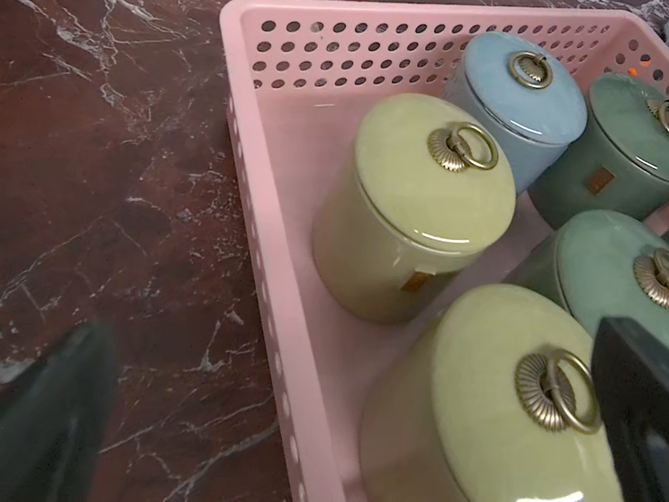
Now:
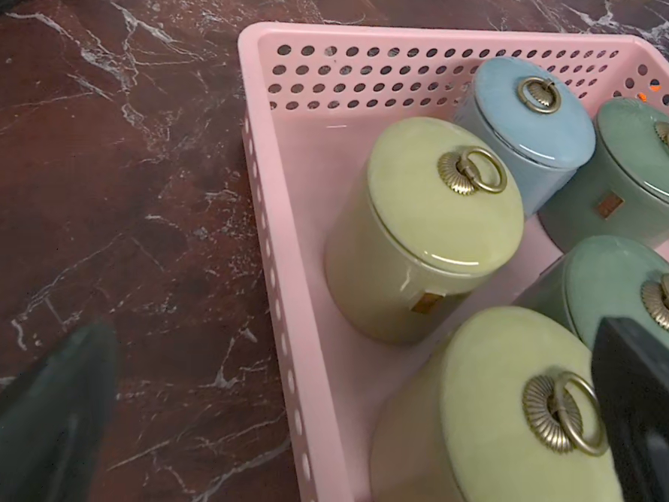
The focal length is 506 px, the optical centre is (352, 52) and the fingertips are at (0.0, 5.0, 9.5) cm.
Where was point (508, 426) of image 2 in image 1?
[501, 405]
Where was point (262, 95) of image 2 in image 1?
[246, 73]
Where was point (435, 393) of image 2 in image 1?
[426, 372]
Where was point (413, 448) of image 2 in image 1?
[403, 429]
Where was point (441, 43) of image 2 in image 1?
[430, 18]
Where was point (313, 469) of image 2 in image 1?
[300, 452]
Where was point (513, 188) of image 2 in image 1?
[504, 164]
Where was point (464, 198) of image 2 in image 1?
[455, 175]
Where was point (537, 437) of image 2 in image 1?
[530, 416]
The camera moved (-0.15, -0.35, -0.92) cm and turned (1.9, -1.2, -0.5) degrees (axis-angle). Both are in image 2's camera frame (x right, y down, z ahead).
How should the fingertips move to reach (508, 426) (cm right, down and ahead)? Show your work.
Same point in image 1: (501, 405)
Lens distortion: small
Corrected for the turn = (501, 405) rotated by (-1.9, 1.2, 0.5) degrees = (513, 434)
Parallax in y = 434 - 426 = 8 px, too small to triangulate
Estimated depth: about 17.3 cm
Right of the camera: about 5.3 cm
Down from the camera: about 12.0 cm
From the fingertips = (right, down, depth) - fingertips = (5.3, 12.0, 17.3) - (0.0, 5.0, 9.5) = (5.3, 7.0, 7.8) cm
If I closed now, would that point be between the fingertips? no
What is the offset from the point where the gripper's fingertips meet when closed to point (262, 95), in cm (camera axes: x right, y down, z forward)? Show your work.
Same point in image 1: (246, 73)
Lens distortion: small
Corrected for the turn = (246, 73) rotated by (-1.9, 1.2, 0.5) degrees = (257, 89)
Parallax in y = 89 - 95 = -6 px, too small to triangulate
Estimated depth: about 25.4 cm
Right of the camera: about -4.5 cm
Down from the camera: about 2.0 cm
From the fingertips = (right, down, depth) - fingertips = (-4.5, 2.0, 25.4) - (0.0, 5.0, 9.5) = (-4.5, -3.0, 15.9) cm
If I closed now, would that point be between the fingertips? no
